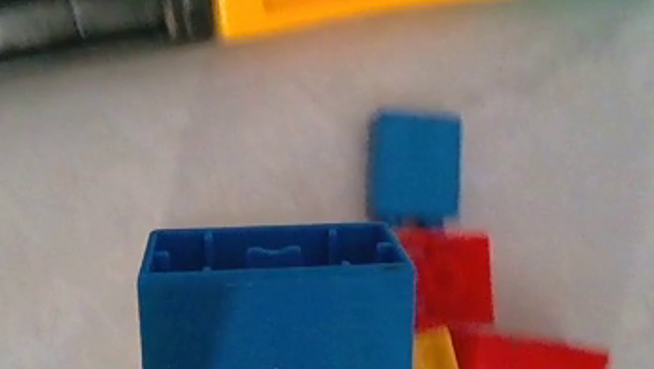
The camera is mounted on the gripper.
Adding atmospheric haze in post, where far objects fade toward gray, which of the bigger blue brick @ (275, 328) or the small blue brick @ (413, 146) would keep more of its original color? The bigger blue brick
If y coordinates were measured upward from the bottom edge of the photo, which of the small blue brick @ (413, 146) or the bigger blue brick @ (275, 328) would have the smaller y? The bigger blue brick
